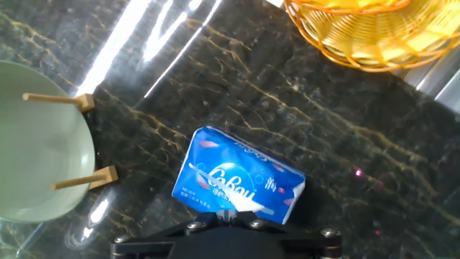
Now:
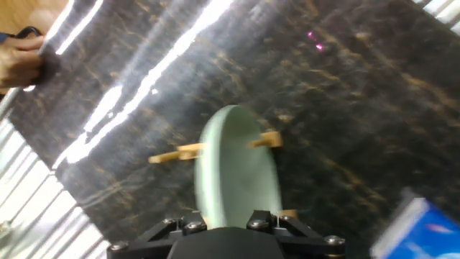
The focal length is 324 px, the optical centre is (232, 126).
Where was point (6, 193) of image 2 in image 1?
out of view
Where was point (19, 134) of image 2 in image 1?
out of view
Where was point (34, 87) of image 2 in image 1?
out of view
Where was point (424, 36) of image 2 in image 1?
out of view
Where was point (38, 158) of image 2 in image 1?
out of view
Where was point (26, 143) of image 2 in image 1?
out of view
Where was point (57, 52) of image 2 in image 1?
out of view
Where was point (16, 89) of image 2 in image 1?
out of view
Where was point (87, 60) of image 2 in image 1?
out of view
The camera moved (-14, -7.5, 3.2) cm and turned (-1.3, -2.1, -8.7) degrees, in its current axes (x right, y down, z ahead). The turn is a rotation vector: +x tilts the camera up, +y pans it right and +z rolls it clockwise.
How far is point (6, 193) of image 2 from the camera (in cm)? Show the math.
In image 1: out of view, so can't triangulate
Estimated depth ≈ 66.6 cm
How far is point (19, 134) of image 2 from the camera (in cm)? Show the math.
In image 1: out of view, so can't triangulate
Estimated depth ≈ 63.8 cm
